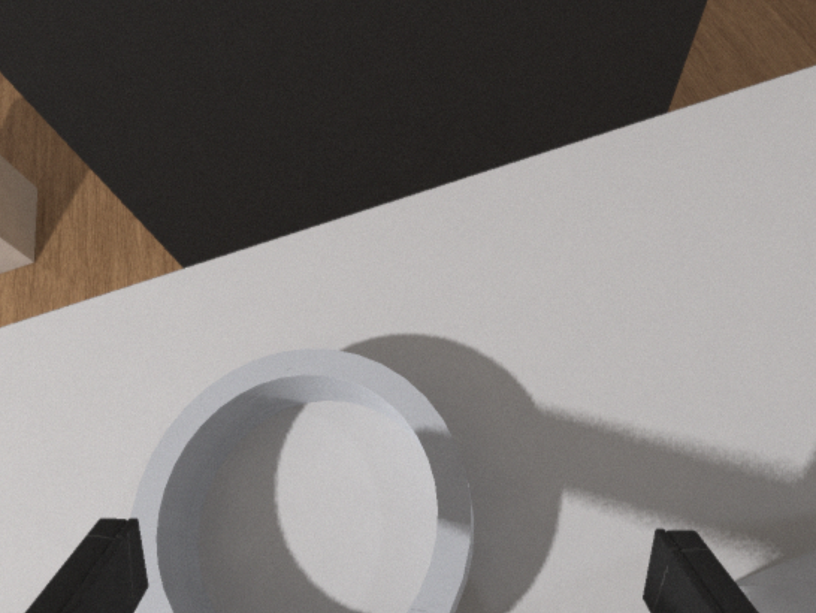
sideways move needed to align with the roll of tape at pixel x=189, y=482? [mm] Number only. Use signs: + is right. -61
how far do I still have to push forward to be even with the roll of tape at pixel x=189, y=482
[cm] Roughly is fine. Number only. 6
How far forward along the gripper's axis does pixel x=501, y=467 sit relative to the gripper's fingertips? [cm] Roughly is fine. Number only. 6
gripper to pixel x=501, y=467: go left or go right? right
